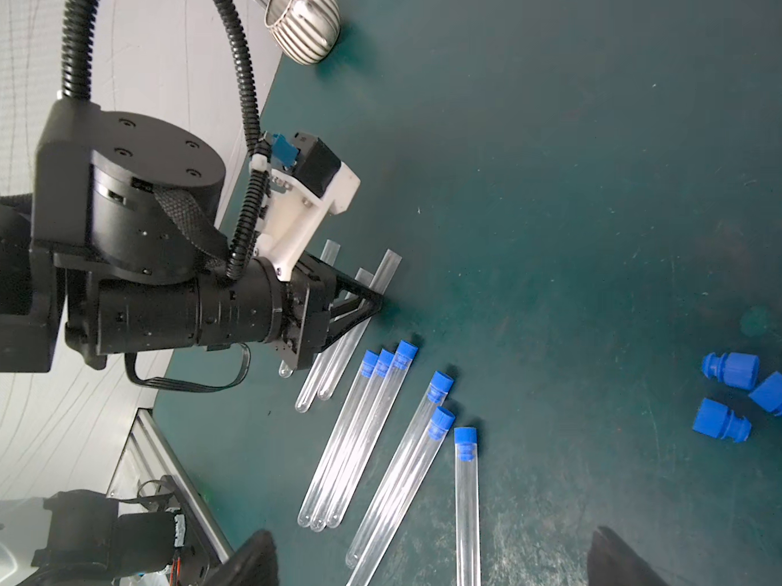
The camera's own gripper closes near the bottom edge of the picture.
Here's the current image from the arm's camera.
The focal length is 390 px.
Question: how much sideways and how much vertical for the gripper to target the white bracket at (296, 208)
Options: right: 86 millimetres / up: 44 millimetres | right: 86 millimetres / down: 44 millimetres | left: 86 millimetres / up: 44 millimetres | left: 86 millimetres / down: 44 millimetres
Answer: left: 86 millimetres / up: 44 millimetres

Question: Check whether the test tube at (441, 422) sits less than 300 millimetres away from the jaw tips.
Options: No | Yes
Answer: Yes

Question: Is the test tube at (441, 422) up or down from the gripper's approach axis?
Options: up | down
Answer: down

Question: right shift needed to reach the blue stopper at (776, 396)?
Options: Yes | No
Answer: Yes

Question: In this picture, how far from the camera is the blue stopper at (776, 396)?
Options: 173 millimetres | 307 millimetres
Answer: 173 millimetres

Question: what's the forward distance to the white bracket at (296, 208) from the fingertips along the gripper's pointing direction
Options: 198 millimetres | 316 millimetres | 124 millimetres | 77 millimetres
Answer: 198 millimetres

